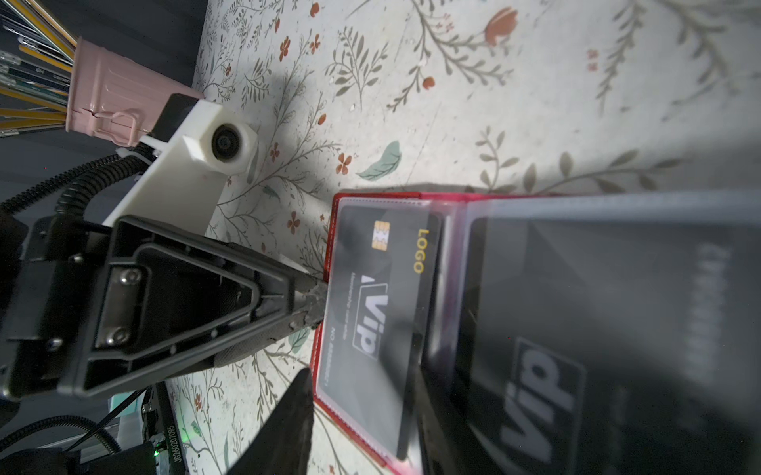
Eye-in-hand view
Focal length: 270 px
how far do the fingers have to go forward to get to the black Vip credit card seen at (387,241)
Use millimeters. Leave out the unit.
37

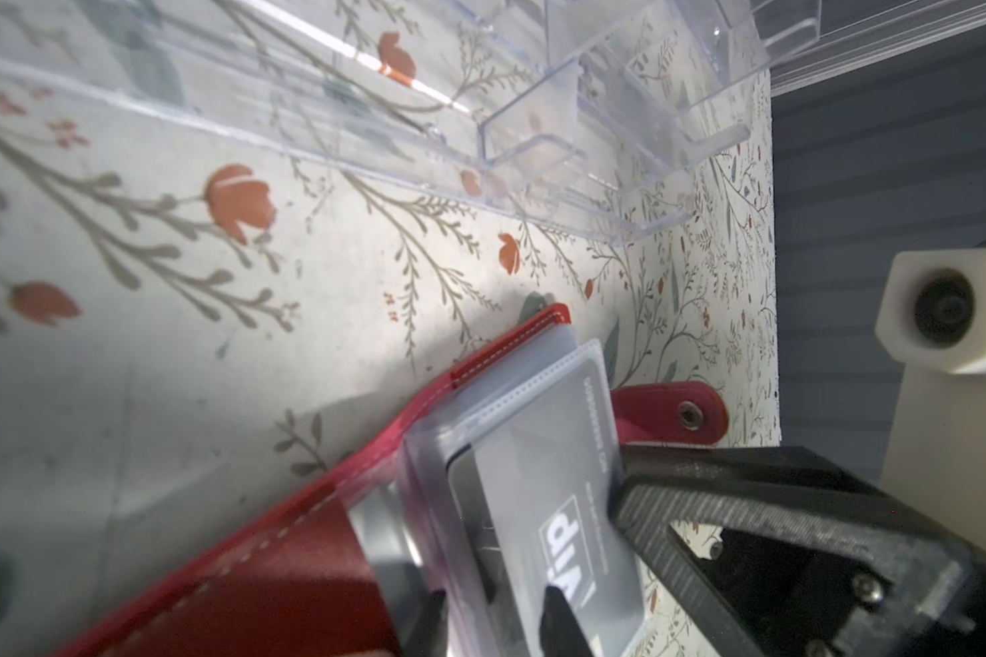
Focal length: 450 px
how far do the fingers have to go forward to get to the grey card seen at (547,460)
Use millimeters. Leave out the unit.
22

